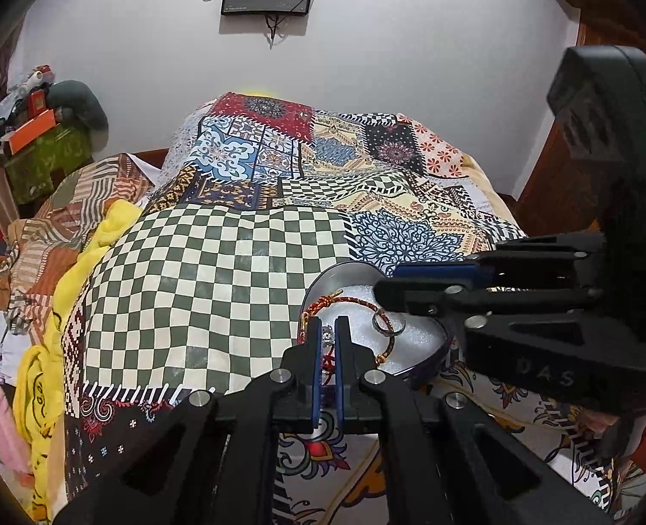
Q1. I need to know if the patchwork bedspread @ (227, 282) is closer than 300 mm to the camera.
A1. Yes.

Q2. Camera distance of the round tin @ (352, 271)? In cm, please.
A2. About 19.3 cm.

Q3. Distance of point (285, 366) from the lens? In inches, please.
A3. About 3.4 in.

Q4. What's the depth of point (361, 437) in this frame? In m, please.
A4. About 0.130 m.

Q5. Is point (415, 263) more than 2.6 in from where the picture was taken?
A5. Yes.

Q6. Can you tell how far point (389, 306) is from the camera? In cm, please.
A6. About 13.6 cm.

